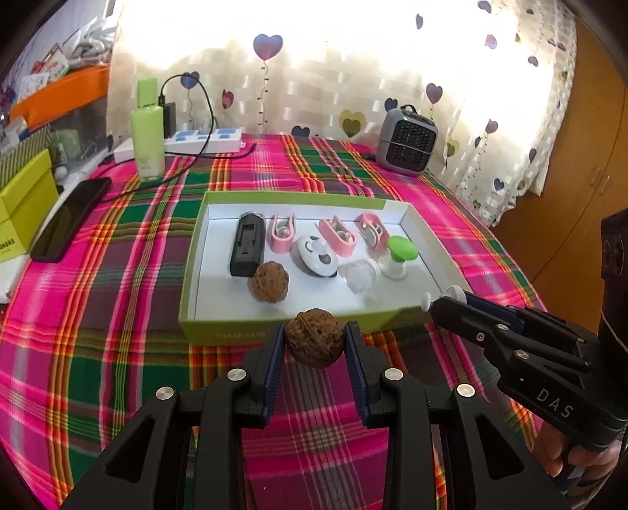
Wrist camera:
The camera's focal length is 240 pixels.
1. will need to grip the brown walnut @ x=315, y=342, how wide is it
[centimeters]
The width across the brown walnut @ x=315, y=342 works out to 2.8 centimeters.
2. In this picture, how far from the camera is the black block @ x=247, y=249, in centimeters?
From the lens, the black block @ x=247, y=249 is about 19.4 centimeters away.
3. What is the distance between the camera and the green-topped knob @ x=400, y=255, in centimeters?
From the viewpoint of this photo, the green-topped knob @ x=400, y=255 is 21.3 centimeters away.
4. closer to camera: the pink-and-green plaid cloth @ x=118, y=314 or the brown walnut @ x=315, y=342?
Measured from the camera, the closer of the pink-and-green plaid cloth @ x=118, y=314 and the brown walnut @ x=315, y=342 is the brown walnut.
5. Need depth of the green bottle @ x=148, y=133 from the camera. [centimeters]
The distance between the lens and the green bottle @ x=148, y=133 is 23.0 centimeters.
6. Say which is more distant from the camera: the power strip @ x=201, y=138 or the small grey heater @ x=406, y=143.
In this photo, of the power strip @ x=201, y=138 and the small grey heater @ x=406, y=143, the more distant one is the small grey heater.
